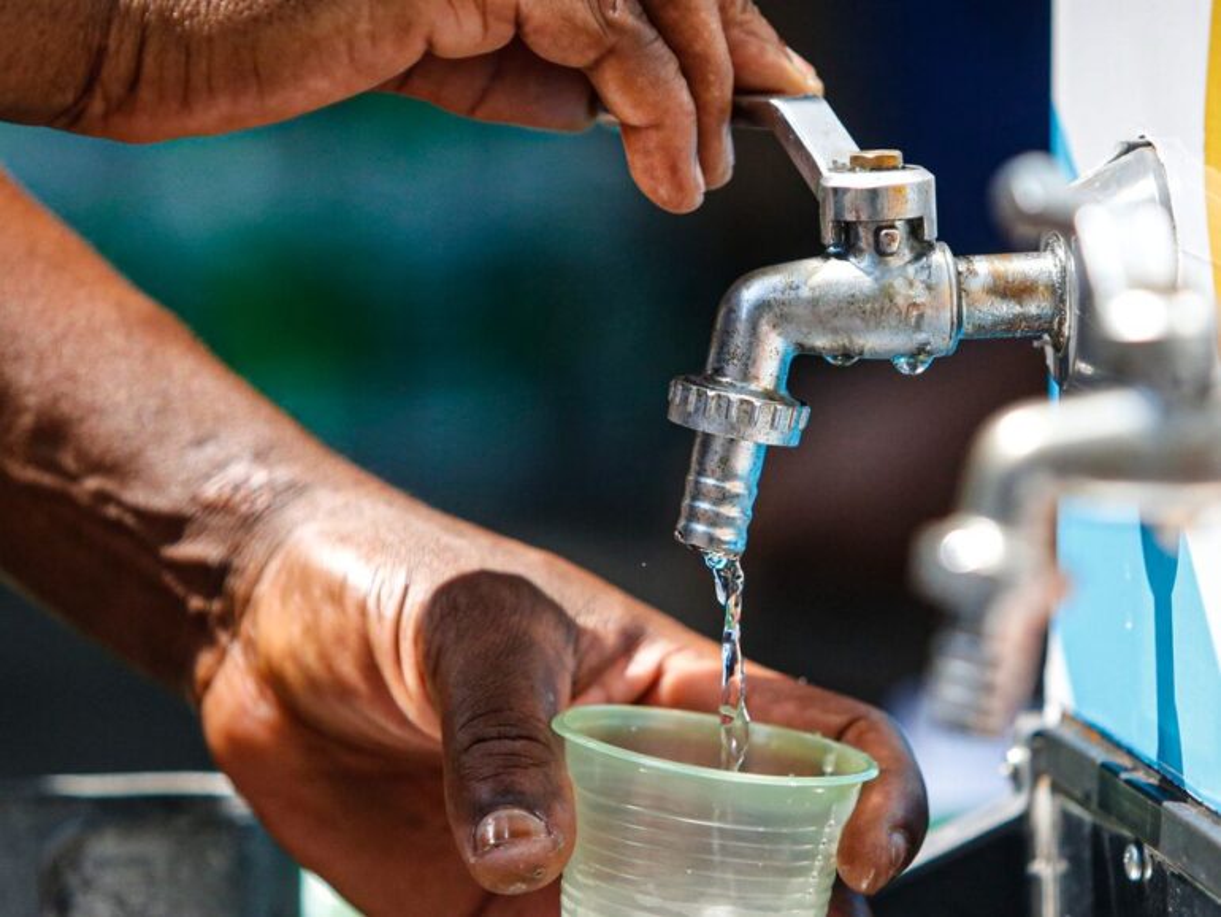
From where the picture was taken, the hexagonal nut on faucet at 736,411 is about 0.60 meters away.
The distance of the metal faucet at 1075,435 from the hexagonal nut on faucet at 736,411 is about 0.13 meters.
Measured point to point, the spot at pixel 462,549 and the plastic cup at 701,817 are 0.19 meters apart.
